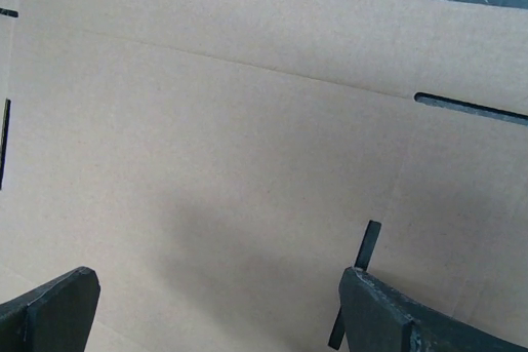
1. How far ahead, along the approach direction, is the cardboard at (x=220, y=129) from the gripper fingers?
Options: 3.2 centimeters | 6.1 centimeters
6.1 centimeters
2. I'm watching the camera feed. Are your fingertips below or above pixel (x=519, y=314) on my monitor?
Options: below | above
above
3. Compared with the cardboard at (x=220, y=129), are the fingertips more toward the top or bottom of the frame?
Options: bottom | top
bottom
